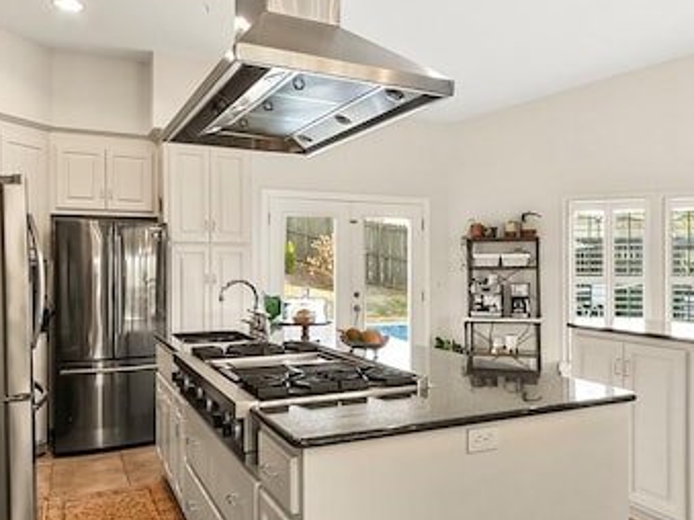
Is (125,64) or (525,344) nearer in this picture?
(125,64)

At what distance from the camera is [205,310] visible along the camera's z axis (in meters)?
4.92

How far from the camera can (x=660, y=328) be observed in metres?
3.21

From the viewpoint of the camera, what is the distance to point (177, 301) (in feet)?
15.8

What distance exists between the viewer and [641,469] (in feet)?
9.91

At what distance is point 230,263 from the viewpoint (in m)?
5.01

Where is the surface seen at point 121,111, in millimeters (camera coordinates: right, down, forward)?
(-1762, -1173, 4966)

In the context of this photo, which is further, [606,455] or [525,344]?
[525,344]

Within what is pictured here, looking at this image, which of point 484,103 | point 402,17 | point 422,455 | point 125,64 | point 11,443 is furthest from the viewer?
point 484,103

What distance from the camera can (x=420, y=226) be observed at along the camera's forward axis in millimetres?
6410

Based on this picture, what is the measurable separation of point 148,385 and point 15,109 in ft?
7.06

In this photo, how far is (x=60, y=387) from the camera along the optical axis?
14.6ft

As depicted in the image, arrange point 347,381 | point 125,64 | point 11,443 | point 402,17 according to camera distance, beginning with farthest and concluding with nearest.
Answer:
1. point 125,64
2. point 402,17
3. point 11,443
4. point 347,381

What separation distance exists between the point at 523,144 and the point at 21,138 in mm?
4310

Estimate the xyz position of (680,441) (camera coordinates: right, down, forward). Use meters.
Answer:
(1.56, 0.84, 2.79)

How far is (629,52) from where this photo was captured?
4722 mm

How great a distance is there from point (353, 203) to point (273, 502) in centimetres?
447

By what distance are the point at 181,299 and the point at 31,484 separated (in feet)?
6.47

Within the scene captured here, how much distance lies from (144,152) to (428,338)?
3.34 meters

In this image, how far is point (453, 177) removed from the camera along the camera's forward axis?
21.6 ft

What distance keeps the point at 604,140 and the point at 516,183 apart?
0.98 meters

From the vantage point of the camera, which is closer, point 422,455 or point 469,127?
point 422,455

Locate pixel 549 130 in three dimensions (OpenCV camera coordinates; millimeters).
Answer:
(1938, -1236, 5734)
